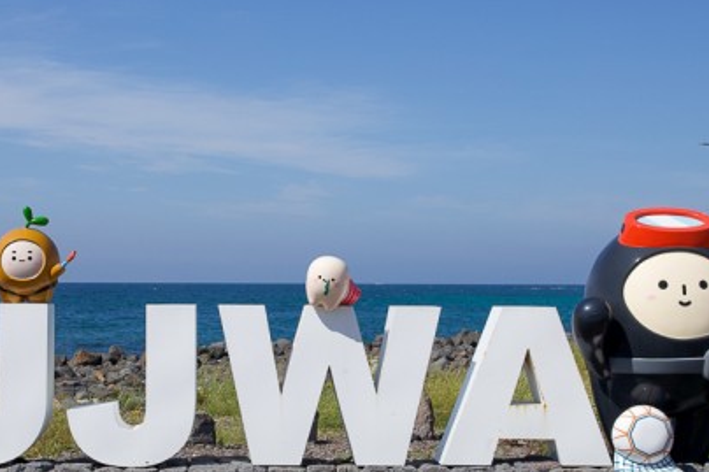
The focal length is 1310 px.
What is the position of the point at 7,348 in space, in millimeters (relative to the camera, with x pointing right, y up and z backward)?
(-2525, -819, -9359)

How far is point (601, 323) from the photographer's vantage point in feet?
30.1

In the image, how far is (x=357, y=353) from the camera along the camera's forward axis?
951 centimetres

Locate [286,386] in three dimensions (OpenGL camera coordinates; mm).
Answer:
(-491, -1092, -9412)

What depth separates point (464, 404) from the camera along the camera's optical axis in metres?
9.42

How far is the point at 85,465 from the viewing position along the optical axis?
9.30 meters

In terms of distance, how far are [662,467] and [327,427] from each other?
16.7ft

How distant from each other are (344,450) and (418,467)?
249cm

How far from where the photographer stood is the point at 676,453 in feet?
31.6

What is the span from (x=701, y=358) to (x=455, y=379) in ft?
27.7

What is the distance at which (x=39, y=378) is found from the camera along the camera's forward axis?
30.6ft

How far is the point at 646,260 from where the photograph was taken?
30.6 feet

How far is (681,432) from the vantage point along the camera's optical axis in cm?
955

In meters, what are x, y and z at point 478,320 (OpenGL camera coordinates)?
(6.61, -4.57, -71.10)

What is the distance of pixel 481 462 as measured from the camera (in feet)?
30.7
